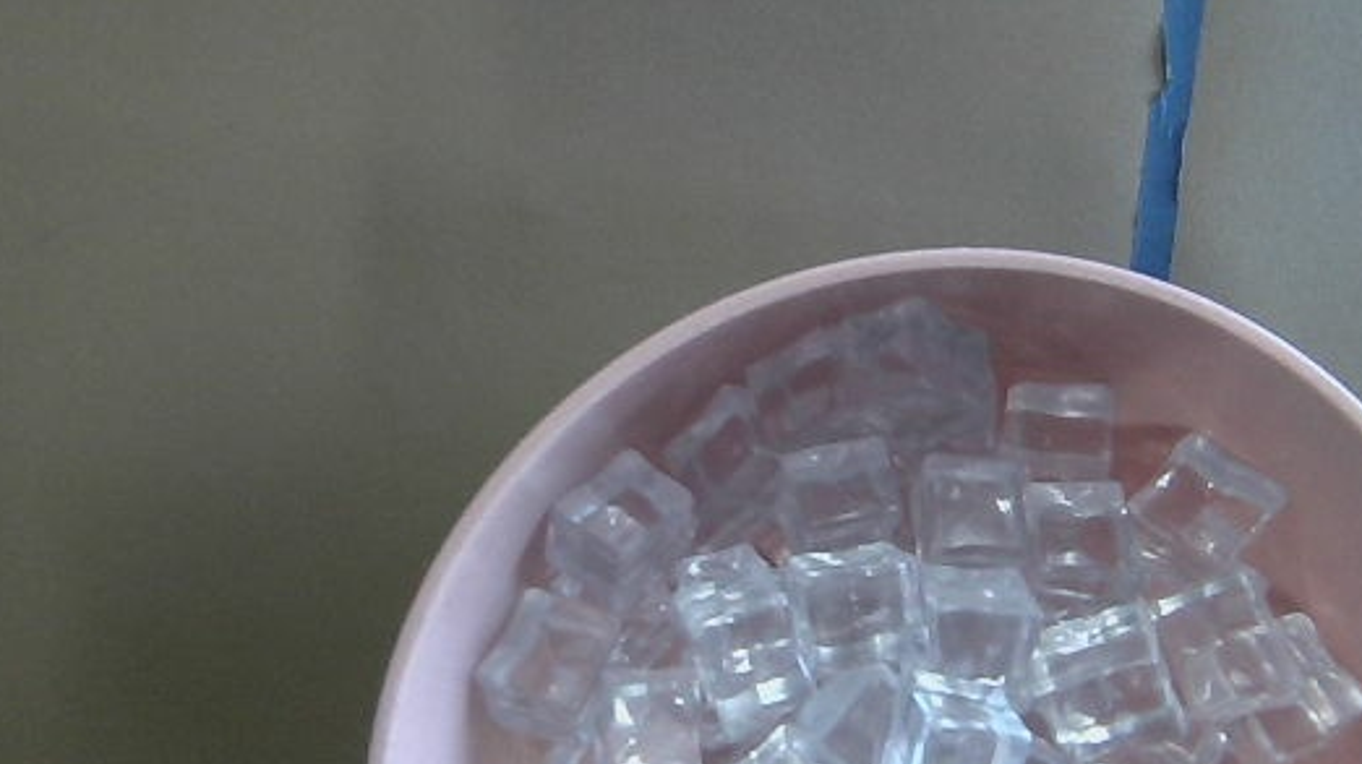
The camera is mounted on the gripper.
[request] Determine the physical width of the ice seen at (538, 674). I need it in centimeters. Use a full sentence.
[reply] To fit around the ice seen at (538, 674), the fingers should spread 2.2 cm.
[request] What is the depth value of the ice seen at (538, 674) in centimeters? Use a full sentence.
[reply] From where the picture was taken, the ice seen at (538, 674) is about 24.8 cm away.
